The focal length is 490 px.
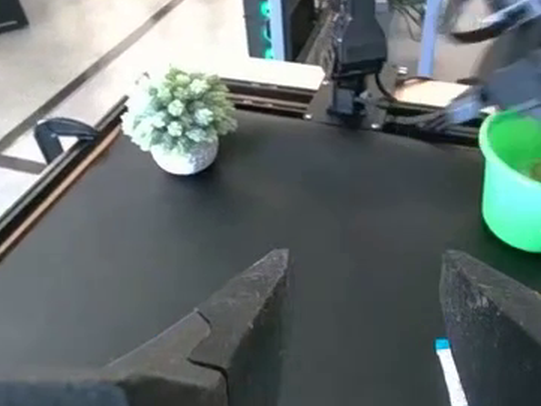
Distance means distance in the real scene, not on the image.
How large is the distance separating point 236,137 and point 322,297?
0.33 meters

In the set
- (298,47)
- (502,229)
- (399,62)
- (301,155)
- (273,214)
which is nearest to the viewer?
(502,229)

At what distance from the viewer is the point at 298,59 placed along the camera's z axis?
7.194ft

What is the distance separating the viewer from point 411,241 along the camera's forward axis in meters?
0.59

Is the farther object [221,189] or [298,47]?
[298,47]

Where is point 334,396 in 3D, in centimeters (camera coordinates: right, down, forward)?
(6.2, 18.5, 46.5)

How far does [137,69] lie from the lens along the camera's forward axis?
9.184 ft

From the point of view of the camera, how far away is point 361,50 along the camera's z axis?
2.242 feet

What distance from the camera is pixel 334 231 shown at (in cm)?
61.7

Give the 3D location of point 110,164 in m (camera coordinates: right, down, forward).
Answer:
(-0.237, -0.059, 0.756)

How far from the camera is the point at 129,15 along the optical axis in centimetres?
334.5

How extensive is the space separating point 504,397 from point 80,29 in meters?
3.58

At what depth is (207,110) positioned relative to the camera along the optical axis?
0.65 m

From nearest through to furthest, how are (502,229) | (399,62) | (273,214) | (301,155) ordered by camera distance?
1. (502,229)
2. (273,214)
3. (301,155)
4. (399,62)

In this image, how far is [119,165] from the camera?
751mm

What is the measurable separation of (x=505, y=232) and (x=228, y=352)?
565mm

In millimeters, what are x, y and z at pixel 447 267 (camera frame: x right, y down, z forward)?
(37, 14, 98)

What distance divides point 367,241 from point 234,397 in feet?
1.81

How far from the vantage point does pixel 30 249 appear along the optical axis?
64.6 centimetres

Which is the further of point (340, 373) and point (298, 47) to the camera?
point (298, 47)

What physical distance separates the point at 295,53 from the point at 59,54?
1609mm

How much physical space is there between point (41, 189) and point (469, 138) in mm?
627

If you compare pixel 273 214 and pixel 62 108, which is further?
pixel 62 108
